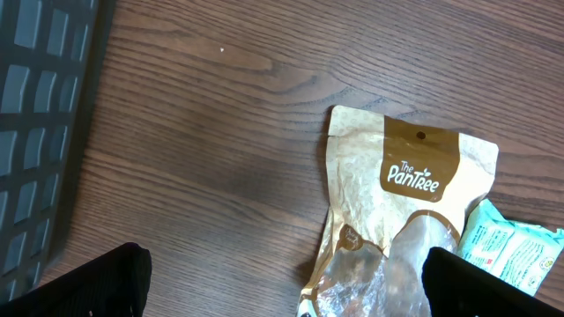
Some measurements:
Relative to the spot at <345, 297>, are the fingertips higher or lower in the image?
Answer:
The fingertips are higher in the image.
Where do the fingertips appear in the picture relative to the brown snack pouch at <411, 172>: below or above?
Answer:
In the picture, the fingertips are below the brown snack pouch at <411, 172>.
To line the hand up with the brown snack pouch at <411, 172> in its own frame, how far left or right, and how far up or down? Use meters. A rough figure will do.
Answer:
You'd move 0.10 meters to the right and 0.04 meters down.
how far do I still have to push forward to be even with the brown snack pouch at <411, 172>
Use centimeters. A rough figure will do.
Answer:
Something like 13 centimeters.
